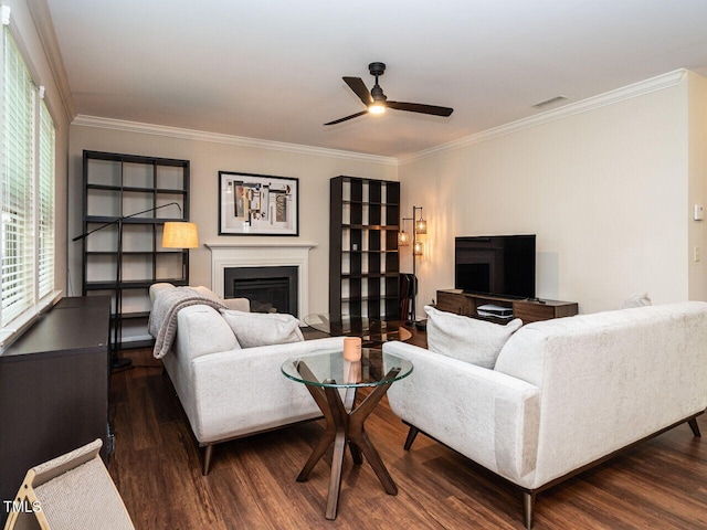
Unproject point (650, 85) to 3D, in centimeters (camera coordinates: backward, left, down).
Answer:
(-369, -250, -151)

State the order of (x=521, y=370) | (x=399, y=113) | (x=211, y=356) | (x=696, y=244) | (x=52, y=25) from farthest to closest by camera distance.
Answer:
(x=399, y=113) → (x=696, y=244) → (x=52, y=25) → (x=211, y=356) → (x=521, y=370)

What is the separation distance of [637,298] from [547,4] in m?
1.80

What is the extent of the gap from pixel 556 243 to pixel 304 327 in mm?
2940

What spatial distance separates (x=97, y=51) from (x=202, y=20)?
1.00 meters

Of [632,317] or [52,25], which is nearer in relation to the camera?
[632,317]

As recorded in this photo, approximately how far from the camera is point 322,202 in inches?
246

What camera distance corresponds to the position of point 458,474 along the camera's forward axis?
2.22m

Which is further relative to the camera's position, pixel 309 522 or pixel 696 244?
pixel 696 244

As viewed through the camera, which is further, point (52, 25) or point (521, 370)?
point (52, 25)

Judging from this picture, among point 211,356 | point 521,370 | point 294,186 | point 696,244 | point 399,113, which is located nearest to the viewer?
point 521,370

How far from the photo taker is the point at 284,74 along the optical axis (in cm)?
354

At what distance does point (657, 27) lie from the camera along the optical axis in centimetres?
279

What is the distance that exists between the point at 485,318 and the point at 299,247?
263 centimetres

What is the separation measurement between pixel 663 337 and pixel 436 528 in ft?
4.74

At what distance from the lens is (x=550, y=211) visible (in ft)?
15.0

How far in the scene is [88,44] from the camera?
305 cm

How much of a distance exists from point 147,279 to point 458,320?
4125 mm

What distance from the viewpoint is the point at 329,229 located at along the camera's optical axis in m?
6.32

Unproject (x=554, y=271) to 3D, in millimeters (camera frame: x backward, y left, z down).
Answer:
(-4547, -2082, 63)

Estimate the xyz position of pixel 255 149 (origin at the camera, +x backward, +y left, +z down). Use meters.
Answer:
(-5.73, 1.28, -1.51)

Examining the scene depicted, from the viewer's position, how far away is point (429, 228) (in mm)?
6238

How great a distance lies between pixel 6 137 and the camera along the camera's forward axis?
1.93 metres
